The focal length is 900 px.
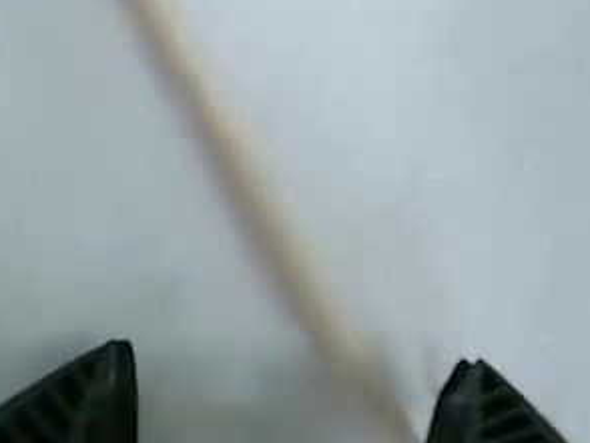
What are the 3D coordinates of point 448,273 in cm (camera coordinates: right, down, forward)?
(2.8, 1.0, 16.9)

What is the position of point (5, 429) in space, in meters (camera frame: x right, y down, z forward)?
(-0.036, 0.026, 0.109)

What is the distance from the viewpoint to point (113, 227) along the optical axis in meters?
0.152

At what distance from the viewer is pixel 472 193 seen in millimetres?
172

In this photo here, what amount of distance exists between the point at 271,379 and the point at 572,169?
2.76 inches

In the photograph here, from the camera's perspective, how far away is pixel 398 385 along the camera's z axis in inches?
6.46

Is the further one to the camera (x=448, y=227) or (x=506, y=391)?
(x=448, y=227)

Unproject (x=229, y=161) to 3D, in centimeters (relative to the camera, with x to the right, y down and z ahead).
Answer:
(-1.1, -1.1, 15.8)

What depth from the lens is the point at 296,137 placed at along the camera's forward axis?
0.533 ft

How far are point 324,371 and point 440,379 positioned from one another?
22 mm

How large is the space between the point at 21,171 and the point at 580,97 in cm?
10.5

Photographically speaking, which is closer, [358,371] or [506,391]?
[506,391]

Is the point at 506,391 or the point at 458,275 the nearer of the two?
the point at 506,391

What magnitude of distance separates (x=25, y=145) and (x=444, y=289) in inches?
3.11

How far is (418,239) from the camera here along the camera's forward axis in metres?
0.168

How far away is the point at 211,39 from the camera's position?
0.522 feet

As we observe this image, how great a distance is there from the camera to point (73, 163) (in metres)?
0.150

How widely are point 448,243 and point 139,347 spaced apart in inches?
2.35

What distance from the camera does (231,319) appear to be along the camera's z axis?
0.513ft

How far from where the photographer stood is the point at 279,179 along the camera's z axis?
16.1cm

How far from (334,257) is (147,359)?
38 millimetres
